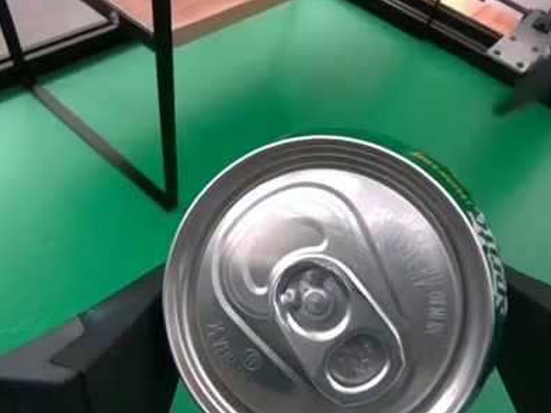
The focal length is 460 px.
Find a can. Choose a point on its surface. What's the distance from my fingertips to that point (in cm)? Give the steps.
Where the fingertips would meet: pixel (335, 279), depth ≈ 11.0 cm
Can: pixel (335, 295), depth ≈ 7.8 cm
Forward = object depth - fingertip depth = 7.8 - 11.0 = -3.2 cm
Right of the fingertips ≈ -0.3 cm
Down from the fingertips ≈ -0.2 cm
Straight-line distance = √(forward² + right² + down²) = √((-3.2)² + (-0.3)² + (-0.2)²) = 3.2 cm
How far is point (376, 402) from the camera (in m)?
0.08
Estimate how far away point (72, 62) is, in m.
0.43
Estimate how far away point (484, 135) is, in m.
0.47
